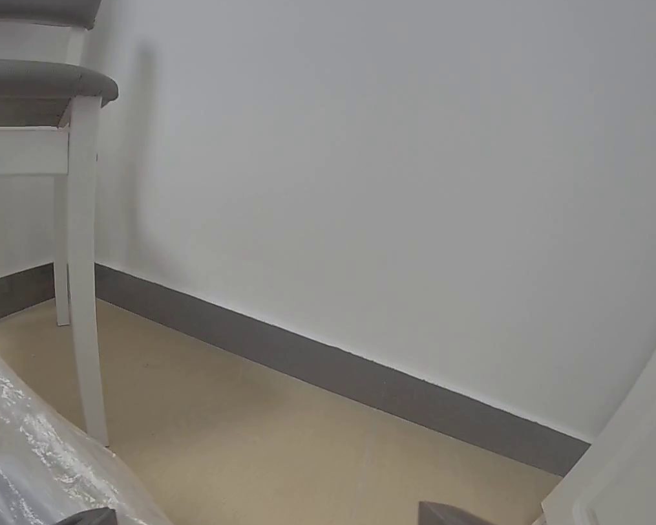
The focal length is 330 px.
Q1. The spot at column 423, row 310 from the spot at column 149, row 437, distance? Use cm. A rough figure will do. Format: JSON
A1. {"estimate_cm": 48}

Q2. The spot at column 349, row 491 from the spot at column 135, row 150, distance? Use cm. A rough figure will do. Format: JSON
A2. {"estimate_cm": 74}

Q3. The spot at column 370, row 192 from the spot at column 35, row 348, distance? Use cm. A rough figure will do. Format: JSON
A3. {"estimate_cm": 67}

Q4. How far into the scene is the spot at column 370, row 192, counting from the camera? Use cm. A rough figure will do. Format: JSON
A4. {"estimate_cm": 55}

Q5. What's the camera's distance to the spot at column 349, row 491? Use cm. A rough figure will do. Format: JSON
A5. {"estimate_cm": 40}

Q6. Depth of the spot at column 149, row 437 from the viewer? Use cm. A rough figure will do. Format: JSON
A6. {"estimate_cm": 38}

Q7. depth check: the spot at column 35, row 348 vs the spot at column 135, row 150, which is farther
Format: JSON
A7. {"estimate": "spot at column 135, row 150"}

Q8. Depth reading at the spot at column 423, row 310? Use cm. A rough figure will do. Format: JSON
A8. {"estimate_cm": 56}

